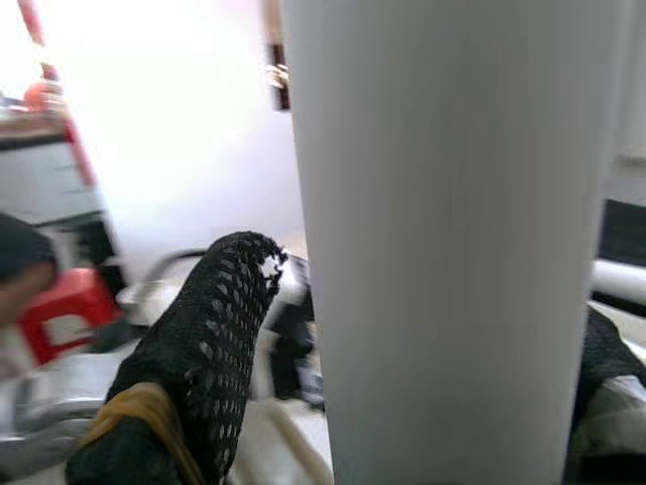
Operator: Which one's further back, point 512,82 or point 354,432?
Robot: point 354,432
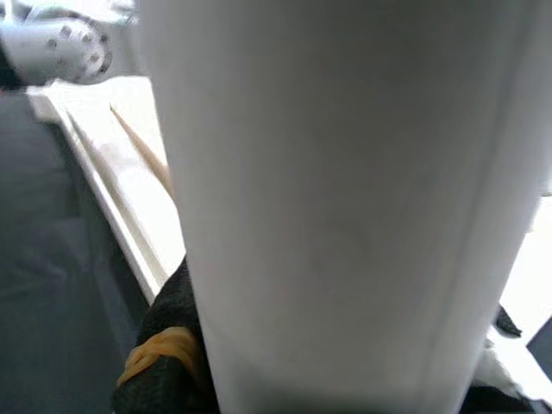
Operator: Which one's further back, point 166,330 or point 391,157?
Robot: point 166,330
